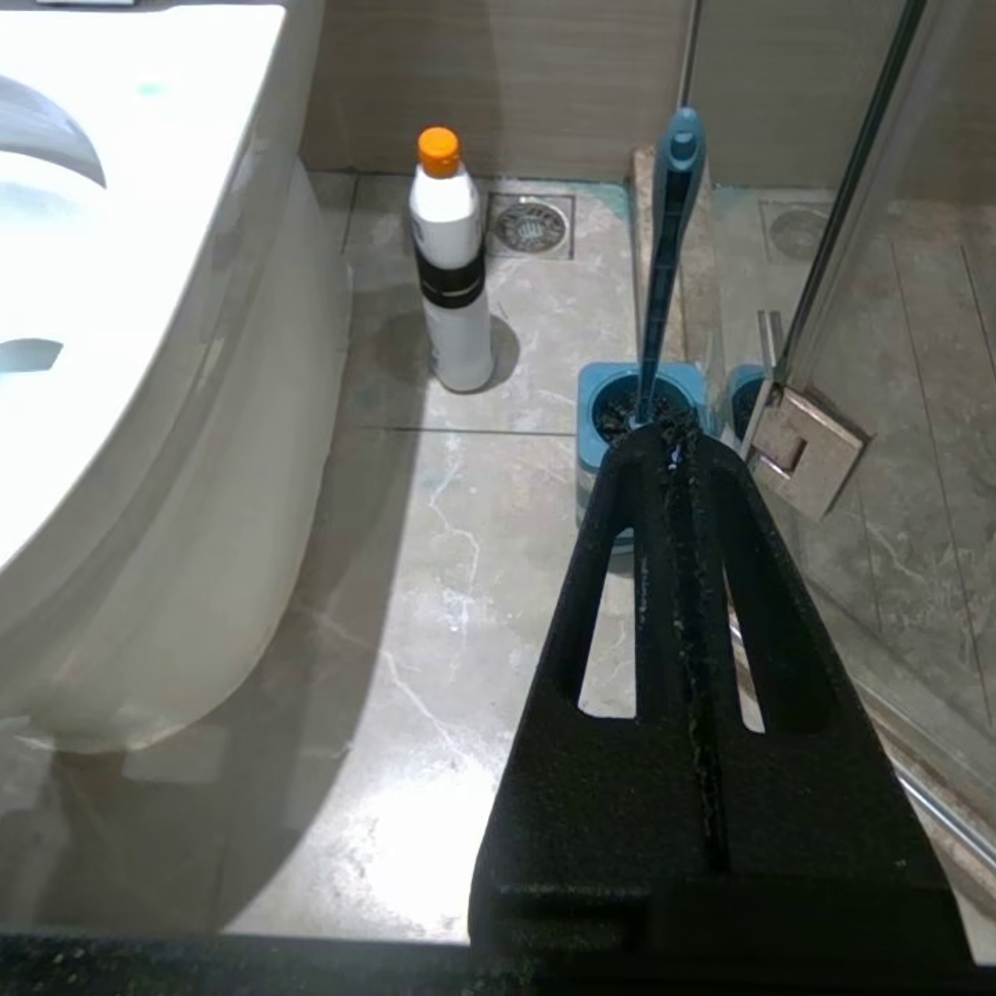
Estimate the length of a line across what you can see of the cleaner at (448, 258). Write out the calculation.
Actual span ≈ 5.7 cm
Endpoints: (417, 262), (485, 255)
Span in pixels = √((485 − 417)² + (262 − 255)²) = 68 px
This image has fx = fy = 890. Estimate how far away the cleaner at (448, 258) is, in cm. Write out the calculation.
Distance = focal length × actual span / span in pixels = 890 × 5.7 / 68 = 74.6 cm
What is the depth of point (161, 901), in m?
0.662
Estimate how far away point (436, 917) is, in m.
0.654
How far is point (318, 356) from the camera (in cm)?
92.0
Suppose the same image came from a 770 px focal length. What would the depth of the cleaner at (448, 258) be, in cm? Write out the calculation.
Distance = focal length × actual span / span in pixels = 770 × 5.7 / 68 = 64.5 cm
